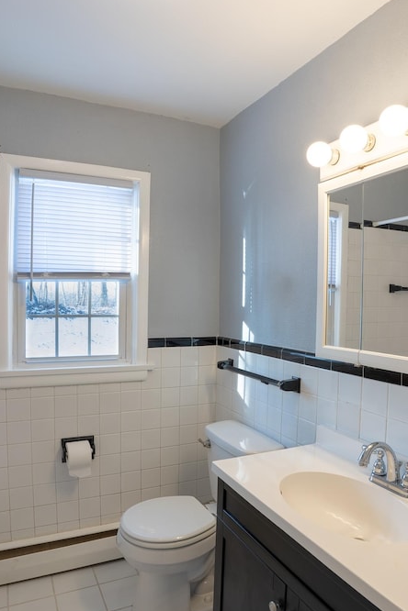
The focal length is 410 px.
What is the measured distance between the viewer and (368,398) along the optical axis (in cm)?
149

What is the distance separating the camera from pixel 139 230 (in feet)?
7.76

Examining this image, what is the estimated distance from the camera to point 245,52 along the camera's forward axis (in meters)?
1.79

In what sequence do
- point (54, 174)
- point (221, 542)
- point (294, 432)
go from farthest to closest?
point (54, 174) → point (294, 432) → point (221, 542)

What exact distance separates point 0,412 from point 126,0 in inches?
74.9

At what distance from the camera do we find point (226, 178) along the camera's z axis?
249cm

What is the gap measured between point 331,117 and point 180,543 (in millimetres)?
1880

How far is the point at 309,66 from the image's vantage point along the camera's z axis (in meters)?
1.82

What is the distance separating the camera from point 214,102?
7.39ft

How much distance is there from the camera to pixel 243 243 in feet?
7.59

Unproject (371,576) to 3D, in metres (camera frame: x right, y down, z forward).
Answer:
(0.36, 0.59, 0.88)

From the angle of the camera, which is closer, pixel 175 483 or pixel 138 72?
pixel 138 72

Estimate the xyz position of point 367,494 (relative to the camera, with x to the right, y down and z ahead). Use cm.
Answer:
(53, 61, 132)

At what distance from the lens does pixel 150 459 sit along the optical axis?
2.43 m

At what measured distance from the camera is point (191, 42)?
1.73 meters

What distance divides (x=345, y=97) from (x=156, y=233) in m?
1.21

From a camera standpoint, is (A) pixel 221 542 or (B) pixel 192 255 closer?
(A) pixel 221 542

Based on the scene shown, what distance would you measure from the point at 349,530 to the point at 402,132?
4.24ft

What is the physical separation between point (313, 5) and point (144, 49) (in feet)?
2.31

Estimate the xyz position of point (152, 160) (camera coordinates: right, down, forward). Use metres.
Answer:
(-0.30, -0.84, 2.40)

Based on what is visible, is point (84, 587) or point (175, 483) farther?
point (175, 483)

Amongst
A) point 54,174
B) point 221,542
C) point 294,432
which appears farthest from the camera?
point 54,174

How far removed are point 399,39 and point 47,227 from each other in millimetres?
1764
